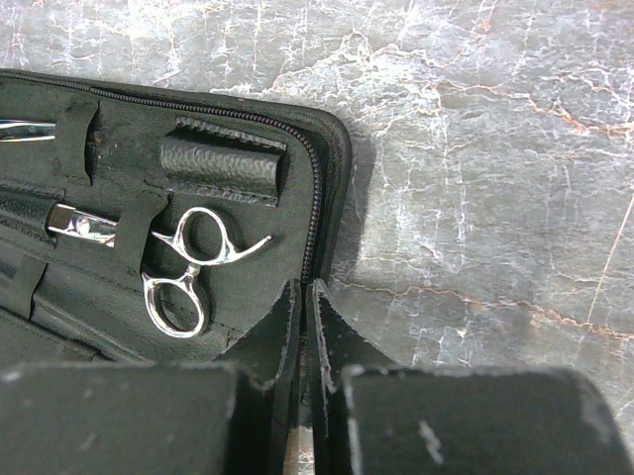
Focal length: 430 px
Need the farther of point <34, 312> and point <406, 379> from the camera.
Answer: point <34, 312>
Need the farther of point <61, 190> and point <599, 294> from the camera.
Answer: point <61, 190>
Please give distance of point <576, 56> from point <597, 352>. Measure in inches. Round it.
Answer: roughly 4 inches
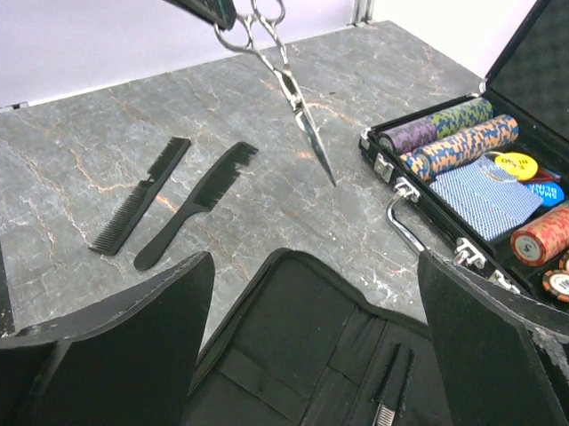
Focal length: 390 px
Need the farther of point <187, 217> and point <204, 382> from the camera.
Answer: point <187, 217>
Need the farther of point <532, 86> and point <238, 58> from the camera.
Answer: point <238, 58>
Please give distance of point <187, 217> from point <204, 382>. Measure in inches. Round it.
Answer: roughly 8 inches
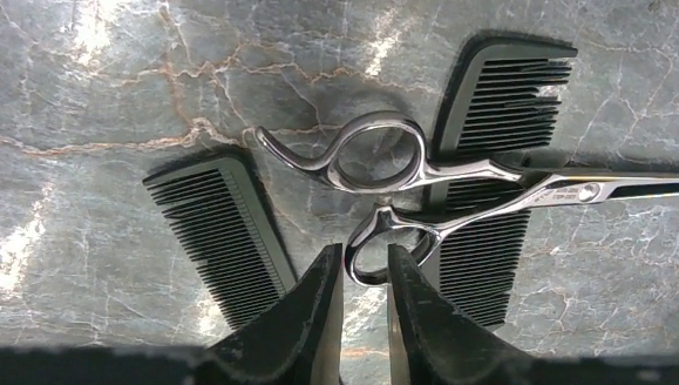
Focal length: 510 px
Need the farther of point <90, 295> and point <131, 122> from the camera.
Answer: point <90, 295>
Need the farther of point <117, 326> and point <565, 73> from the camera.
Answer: point <117, 326>
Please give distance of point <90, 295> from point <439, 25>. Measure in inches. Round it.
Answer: roughly 5 inches
